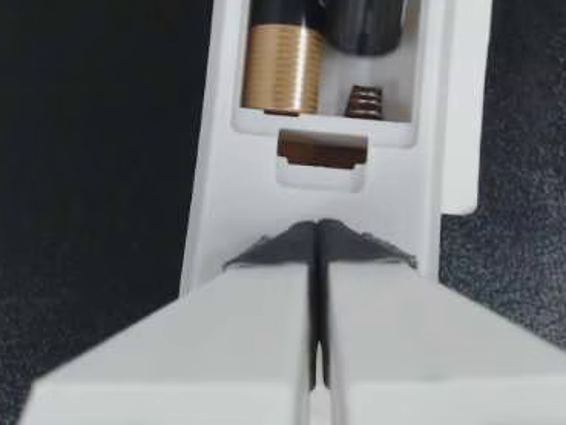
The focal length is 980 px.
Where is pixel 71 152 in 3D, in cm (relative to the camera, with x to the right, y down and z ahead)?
(-4.1, -1.2, 19.3)

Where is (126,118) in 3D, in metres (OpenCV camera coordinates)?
(-0.030, -0.018, 0.193)

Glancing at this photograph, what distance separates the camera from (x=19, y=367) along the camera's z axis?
0.191 m

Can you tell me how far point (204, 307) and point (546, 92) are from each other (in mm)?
124

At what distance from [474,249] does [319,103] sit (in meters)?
0.042

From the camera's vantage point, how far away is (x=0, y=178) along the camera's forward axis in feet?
0.633

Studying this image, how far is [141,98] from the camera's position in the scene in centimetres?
19.3

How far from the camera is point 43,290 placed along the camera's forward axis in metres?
0.192

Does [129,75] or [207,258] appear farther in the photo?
[129,75]

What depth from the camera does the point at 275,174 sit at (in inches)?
6.64

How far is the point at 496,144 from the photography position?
0.628ft

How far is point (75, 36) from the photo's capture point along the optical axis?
193mm

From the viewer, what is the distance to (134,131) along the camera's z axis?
0.192 metres

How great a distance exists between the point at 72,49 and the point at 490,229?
89 mm

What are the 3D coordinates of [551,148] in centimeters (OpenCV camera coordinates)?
(5.3, -1.3, 19.1)

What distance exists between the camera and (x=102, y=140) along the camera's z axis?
0.193 m

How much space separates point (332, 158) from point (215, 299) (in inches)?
3.33

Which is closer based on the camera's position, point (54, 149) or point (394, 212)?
point (394, 212)

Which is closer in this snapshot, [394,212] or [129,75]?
[394,212]

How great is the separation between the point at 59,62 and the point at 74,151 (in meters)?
0.018
